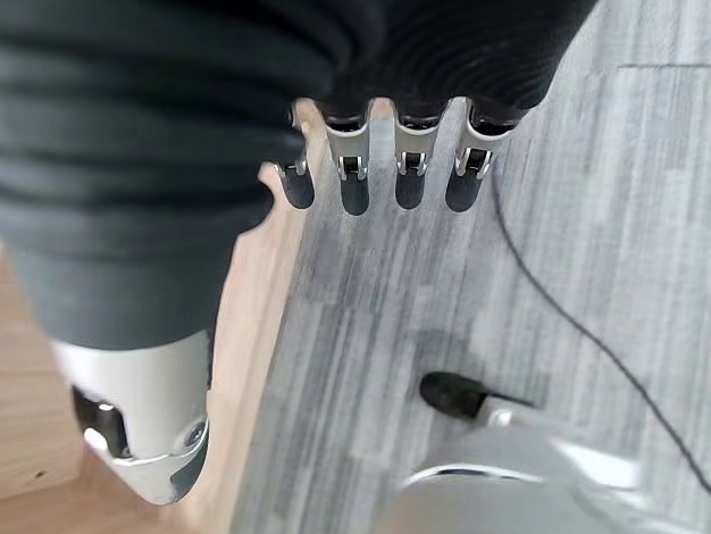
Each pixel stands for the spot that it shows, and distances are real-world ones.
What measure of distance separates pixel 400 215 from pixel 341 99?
0.608 m

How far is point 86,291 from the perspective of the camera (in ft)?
0.183

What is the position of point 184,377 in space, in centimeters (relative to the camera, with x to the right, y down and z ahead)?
(-3.6, 2.3, 7.3)

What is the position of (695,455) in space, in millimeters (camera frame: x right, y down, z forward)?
(458, 253, 490)

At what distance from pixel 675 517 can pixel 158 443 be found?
68.9 centimetres

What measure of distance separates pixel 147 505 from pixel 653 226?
98.7 centimetres

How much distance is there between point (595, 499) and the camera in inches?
6.64

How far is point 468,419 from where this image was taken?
1.898ft

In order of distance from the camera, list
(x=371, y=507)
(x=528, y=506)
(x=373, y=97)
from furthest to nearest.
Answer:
(x=371, y=507)
(x=528, y=506)
(x=373, y=97)

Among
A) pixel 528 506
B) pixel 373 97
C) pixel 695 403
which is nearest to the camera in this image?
pixel 373 97

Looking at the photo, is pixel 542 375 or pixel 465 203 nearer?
pixel 465 203

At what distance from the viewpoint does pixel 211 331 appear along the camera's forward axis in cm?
7.8

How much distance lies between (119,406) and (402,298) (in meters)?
0.603

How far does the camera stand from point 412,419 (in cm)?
60.8

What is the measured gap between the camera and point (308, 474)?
642mm

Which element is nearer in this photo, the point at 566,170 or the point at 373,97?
the point at 373,97

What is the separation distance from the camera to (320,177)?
0.762 metres

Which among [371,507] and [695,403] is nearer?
[695,403]

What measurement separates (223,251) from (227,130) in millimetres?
24

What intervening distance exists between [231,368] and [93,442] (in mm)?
635

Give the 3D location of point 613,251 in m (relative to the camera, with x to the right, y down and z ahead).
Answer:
(0.392, -0.023, 0.573)

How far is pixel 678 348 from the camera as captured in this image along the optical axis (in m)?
0.523

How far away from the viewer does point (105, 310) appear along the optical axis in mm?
58
